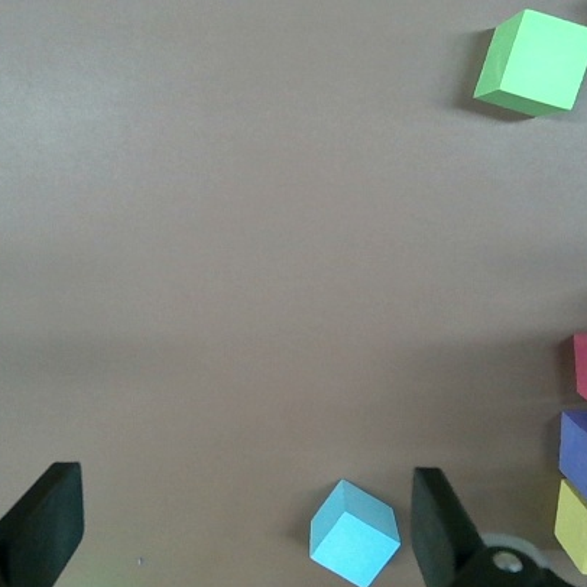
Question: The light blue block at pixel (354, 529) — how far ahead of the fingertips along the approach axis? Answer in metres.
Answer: 0.329 metres from the fingertips.

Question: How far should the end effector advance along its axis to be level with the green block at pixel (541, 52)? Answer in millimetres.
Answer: Estimated 279 millimetres.

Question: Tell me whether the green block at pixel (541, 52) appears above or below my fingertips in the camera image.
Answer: In the camera image, the green block at pixel (541, 52) is above the fingertips.

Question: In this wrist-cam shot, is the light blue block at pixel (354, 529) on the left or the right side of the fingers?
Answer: I'm going with right.

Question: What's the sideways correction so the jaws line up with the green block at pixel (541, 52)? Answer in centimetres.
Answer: Maybe 20.6 centimetres to the right.

